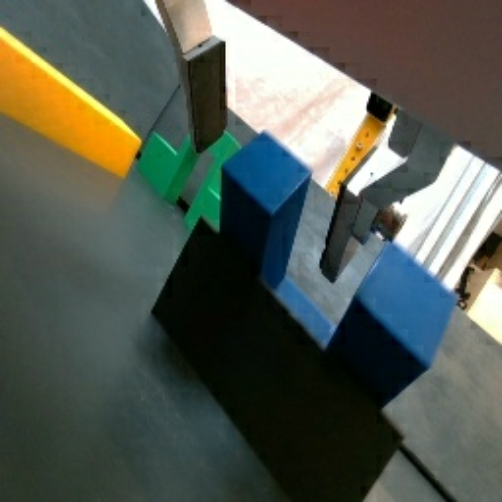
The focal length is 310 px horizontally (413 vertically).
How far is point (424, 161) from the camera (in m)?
0.09
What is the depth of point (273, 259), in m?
0.15
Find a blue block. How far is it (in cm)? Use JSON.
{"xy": [263, 185], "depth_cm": 13.2}
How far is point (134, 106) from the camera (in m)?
0.47
